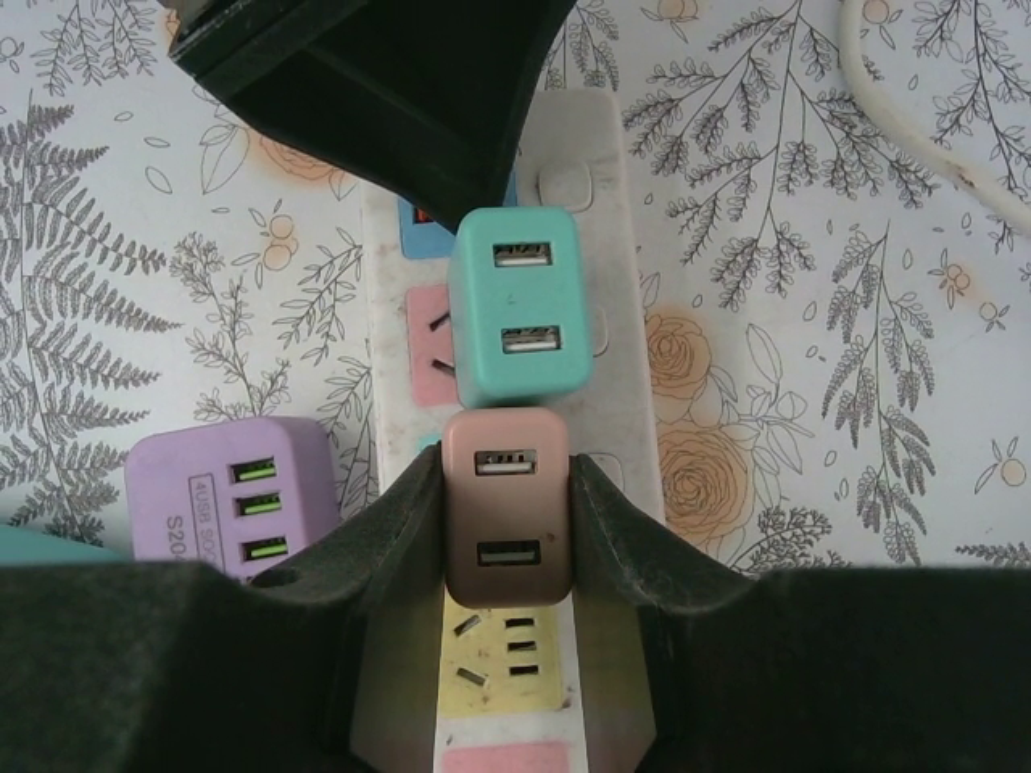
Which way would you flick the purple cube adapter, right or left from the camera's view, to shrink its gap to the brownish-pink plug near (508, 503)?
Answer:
right
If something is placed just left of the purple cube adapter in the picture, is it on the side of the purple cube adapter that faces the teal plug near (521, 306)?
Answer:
no
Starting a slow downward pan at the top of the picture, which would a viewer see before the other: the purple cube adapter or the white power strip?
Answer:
the white power strip
